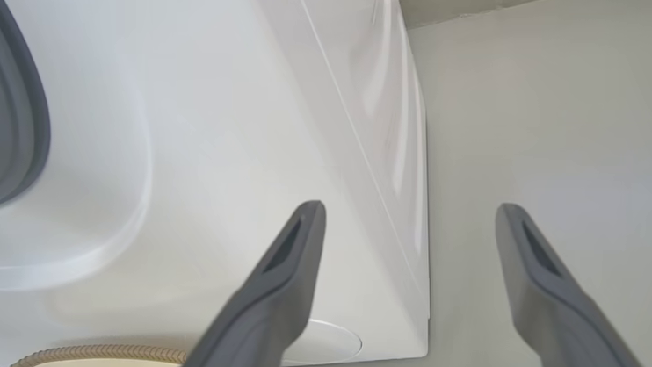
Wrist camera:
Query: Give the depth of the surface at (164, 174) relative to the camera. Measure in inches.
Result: 10.1
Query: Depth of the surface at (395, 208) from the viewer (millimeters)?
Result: 362
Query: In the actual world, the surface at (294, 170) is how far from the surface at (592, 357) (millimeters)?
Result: 189
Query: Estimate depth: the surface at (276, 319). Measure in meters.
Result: 0.077
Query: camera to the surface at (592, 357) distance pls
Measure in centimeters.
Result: 6.1
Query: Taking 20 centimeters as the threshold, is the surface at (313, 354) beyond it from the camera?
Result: Yep.
